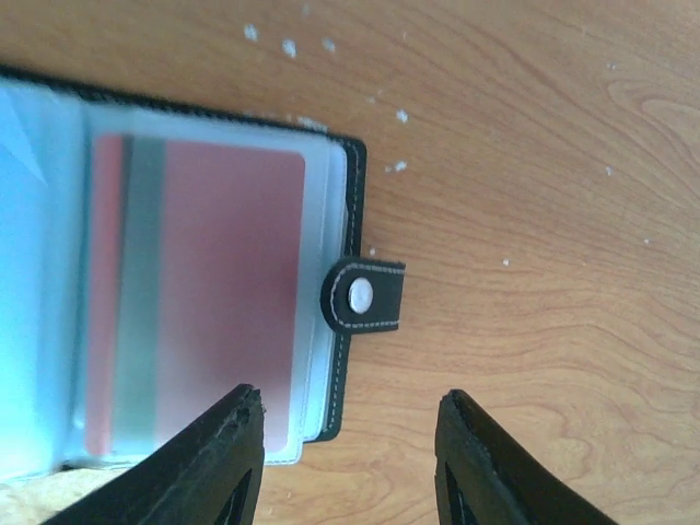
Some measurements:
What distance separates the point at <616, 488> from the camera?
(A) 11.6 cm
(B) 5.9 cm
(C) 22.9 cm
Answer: C
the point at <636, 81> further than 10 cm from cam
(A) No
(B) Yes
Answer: B
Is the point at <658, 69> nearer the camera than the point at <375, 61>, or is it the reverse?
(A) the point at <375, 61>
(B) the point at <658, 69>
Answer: A
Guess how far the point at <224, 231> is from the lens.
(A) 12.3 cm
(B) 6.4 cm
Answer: A
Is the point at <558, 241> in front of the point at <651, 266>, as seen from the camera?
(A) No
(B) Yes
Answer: B
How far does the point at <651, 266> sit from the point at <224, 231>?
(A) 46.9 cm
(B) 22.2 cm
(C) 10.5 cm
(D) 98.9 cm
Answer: B
